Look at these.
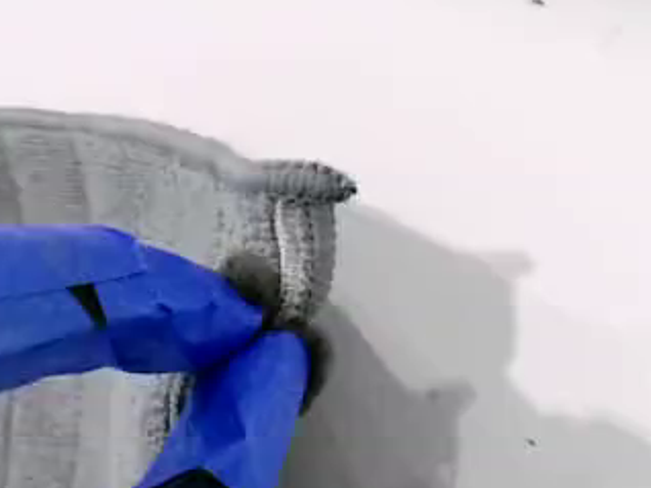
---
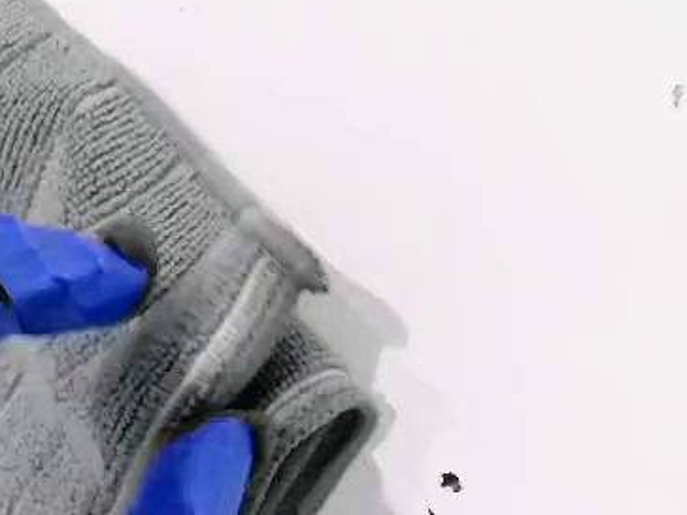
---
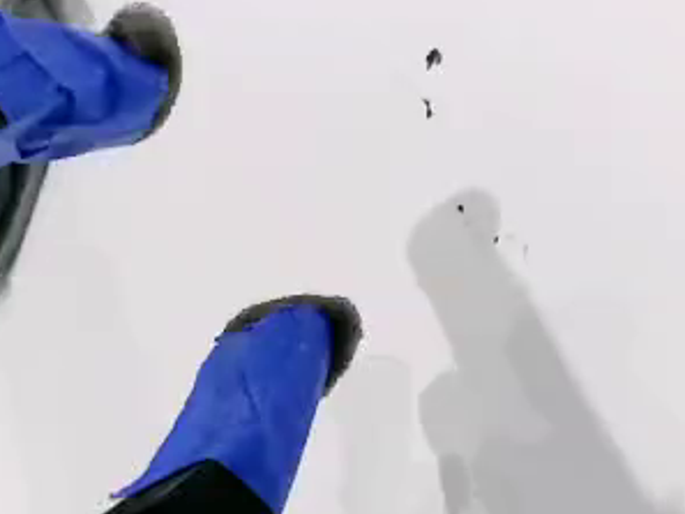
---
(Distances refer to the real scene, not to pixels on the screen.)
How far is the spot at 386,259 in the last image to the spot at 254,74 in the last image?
~2.4 inches
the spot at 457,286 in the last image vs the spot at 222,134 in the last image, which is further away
The spot at 222,134 in the last image sits farther back.
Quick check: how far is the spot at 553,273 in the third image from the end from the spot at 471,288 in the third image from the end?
Straight line: 0.6 inches.
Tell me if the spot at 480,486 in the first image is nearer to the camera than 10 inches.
Yes.
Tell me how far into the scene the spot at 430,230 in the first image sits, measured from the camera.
Around 6.8 inches.
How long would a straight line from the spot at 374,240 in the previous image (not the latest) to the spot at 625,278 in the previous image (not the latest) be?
1.9 inches
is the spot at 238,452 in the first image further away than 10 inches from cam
No.
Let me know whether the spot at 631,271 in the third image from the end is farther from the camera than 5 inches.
Yes.
